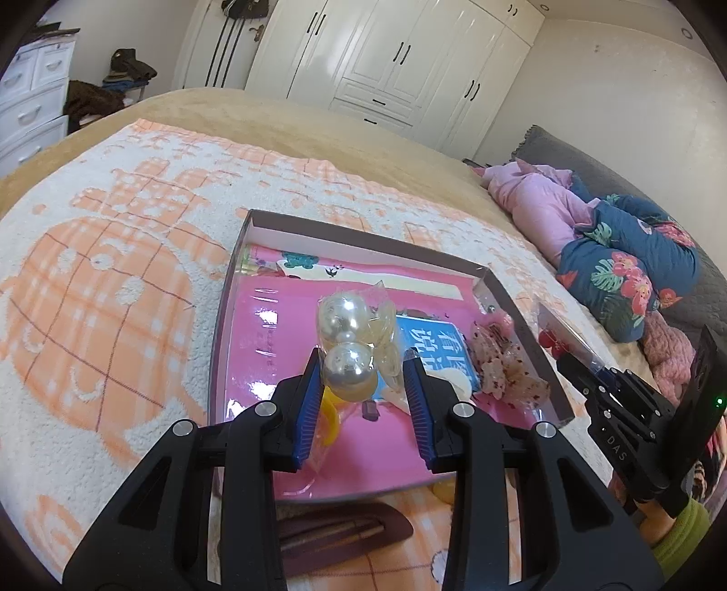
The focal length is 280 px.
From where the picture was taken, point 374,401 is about 7.3 in away.
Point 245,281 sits 8.6 in from the camera.
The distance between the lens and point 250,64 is 76.2 in.
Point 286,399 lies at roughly 3.3 in from the camera.
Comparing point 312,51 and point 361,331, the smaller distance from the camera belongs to point 361,331.
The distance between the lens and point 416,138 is 95.3 in.
